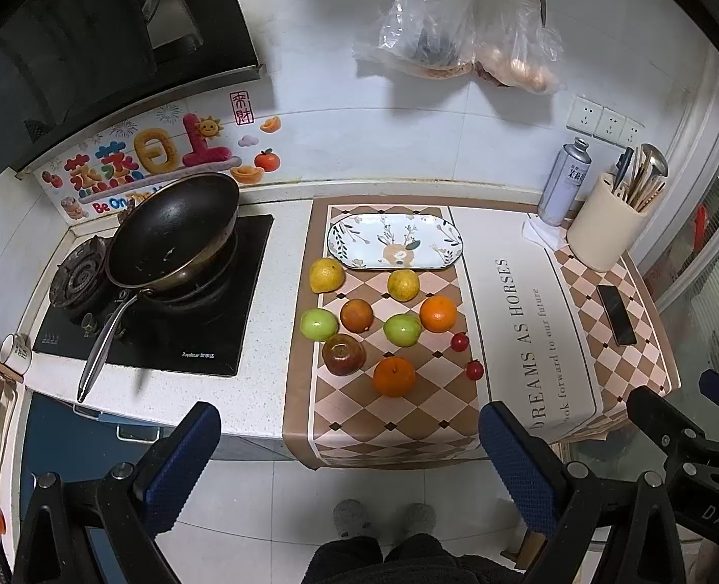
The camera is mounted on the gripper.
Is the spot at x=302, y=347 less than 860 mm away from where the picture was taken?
Yes
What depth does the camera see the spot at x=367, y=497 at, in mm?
989 mm
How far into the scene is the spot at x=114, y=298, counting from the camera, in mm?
595 mm
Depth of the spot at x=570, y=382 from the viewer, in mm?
463 mm
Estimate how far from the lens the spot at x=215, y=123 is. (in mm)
572 mm
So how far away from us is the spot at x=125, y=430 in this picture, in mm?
498 mm
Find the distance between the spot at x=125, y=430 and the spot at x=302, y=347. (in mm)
469 mm
